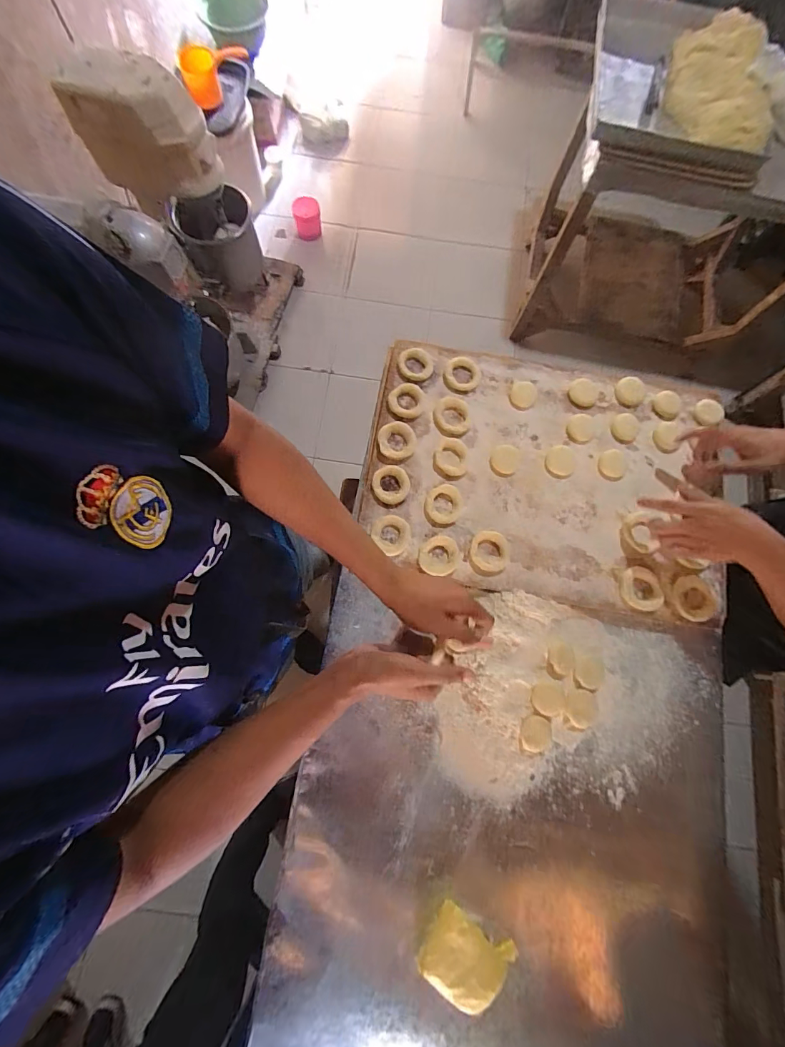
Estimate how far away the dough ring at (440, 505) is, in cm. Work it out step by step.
Opposite edges: (443, 483), (443, 528)
True span ≈ 7.4 cm
Span in the image = 528 - 483 = 45 px
Focal length ≈ 400 px
Depth = focal length * true span / span in the image = 400 * 7.4 / 45 = 65.8 cm
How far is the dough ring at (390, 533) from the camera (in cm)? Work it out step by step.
Opposite edges: (390, 513), (390, 557)
True span ≈ 7.1 cm
Span in the image = 557 - 513 = 44 px
Depth = focal length * true span / span in the image = 400 * 7.1 / 44 = 64.5 cm
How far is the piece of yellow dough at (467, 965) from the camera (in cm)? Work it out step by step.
Opposite edges: (423, 935), (502, 988)
True span ≈ 12.8 cm
Span in the image = sqrt((502 - 423)^2 + (988 - 935)^2) = 95 px
Depth = focal length * true span / span in the image = 400 * 12.8 / 95 = 53.9 cm
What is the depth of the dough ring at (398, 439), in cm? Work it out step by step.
Opposite edges: (396, 421), (396, 462)
True span ≈ 7.0 cm
Span in the image = 462 - 421 = 41 px
Depth = focal length * true span / span in the image = 400 * 7.0 / 41 = 68.3 cm
